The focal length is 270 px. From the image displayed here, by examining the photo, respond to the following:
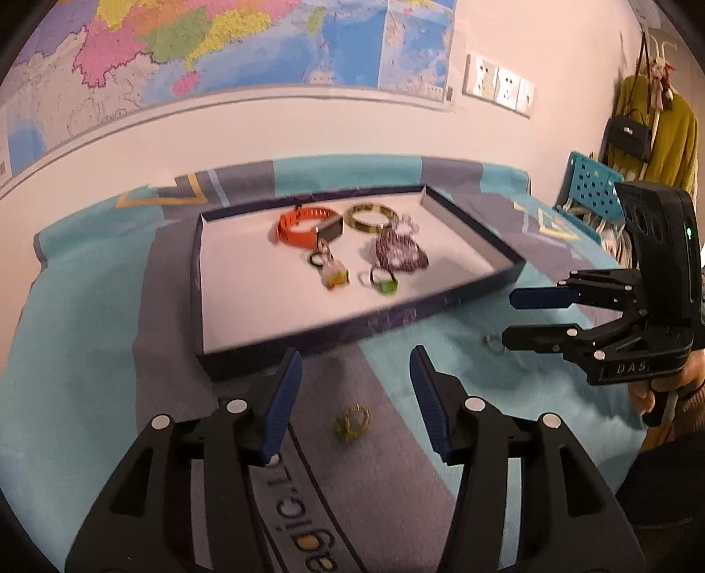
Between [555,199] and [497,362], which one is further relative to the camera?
[555,199]

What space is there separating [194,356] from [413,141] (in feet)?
1.477

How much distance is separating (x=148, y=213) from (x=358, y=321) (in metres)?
0.338

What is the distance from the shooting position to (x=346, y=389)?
6.34 inches

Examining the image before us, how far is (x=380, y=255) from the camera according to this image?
0.798 feet

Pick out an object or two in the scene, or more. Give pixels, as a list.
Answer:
- purple beaded bracelet [398, 253]
- gold ring [351, 422]
- mottled bangle [369, 217]
- orange watch [304, 227]
- blue crate [591, 185]
- map [220, 39]

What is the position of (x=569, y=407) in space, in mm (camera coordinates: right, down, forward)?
(171, 98, 149)

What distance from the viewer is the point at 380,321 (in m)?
0.180

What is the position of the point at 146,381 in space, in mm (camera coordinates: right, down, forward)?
(-144, 67, 138)

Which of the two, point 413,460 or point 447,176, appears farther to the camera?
point 447,176

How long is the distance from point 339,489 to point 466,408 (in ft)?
0.300

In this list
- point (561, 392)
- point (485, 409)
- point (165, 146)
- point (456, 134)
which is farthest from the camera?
point (456, 134)

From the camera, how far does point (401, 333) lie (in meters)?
0.198

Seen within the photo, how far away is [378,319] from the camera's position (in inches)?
6.99

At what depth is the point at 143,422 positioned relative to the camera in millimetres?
116

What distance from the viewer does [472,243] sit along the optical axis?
0.302 meters

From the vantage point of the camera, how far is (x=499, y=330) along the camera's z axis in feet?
0.681

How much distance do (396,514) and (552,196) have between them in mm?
993
